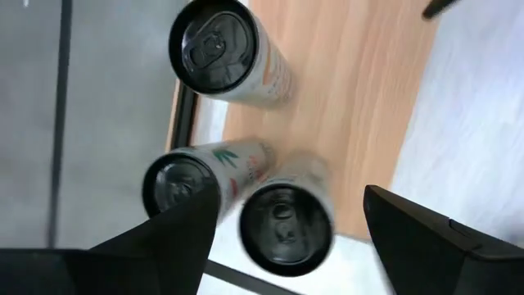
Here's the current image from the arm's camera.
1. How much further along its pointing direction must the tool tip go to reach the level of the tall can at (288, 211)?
0.031 meters
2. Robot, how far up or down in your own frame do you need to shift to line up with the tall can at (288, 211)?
0.027 meters down
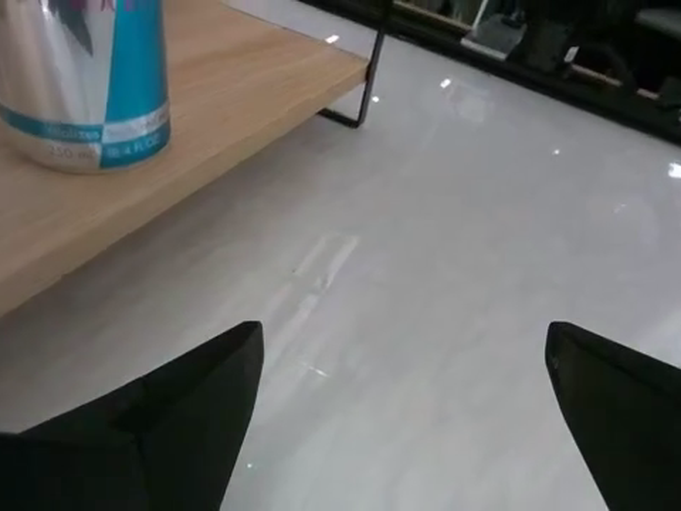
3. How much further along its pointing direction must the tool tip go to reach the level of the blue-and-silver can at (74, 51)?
0.039 meters
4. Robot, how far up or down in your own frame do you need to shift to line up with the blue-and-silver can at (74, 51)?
0.066 meters up
